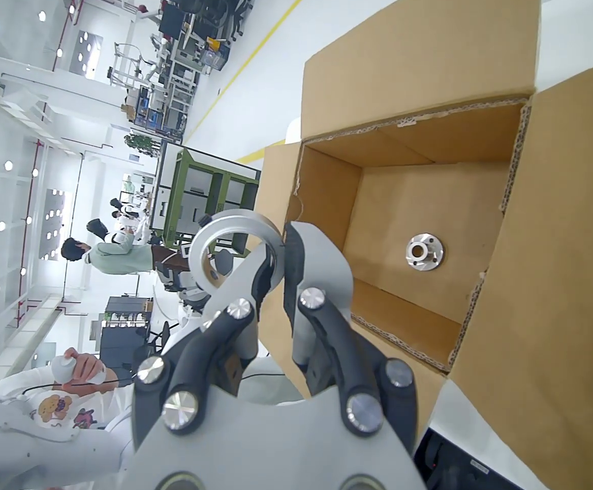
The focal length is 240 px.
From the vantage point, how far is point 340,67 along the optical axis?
32.3cm

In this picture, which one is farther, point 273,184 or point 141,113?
point 141,113

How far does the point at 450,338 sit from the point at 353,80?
1.103ft

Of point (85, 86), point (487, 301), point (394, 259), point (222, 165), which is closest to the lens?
point (487, 301)

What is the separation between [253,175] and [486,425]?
7.009ft

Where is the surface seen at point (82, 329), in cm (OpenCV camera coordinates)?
(-495.7, 196.7, 508.2)

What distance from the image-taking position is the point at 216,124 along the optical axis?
3775 mm

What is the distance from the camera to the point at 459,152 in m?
0.32

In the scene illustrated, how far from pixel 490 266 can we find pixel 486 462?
29.9 centimetres

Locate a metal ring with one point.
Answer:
[229, 220]

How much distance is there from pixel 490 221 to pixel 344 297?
326 mm

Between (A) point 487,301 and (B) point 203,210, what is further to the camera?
(B) point 203,210

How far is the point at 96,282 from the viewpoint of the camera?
559.6 centimetres

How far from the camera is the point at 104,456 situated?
1.301 feet

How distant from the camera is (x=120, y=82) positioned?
5.02 m

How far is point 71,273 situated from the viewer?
215.69 inches

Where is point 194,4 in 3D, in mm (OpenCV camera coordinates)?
(-1412, -3362, 3048)

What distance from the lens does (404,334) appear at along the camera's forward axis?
0.879ft
